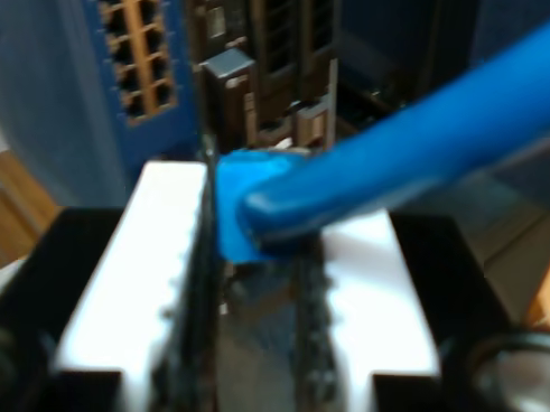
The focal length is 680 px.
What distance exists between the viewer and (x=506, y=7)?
0.471 m

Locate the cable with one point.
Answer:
(448, 143)

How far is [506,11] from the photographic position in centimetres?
47.3

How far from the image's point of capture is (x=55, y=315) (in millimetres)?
74

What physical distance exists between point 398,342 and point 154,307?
2.6 centimetres

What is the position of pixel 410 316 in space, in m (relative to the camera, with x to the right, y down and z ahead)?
(0.015, 0.012, 0.074)

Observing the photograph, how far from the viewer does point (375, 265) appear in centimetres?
8.1

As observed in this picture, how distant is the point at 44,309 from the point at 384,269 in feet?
0.127

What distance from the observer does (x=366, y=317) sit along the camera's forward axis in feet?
0.240

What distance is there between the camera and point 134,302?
2.96 inches

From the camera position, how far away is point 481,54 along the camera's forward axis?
0.511m

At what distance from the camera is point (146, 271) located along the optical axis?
0.080m

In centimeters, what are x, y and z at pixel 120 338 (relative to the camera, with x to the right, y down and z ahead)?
(-1.6, 1.4, 7.0)
